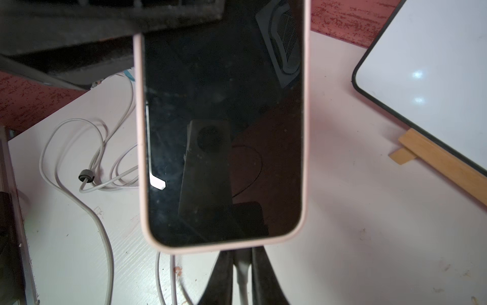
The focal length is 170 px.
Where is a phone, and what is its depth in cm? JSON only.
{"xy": [222, 78], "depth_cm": 7.2}
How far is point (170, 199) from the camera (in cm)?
6.9
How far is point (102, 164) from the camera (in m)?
0.327
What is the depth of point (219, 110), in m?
0.071
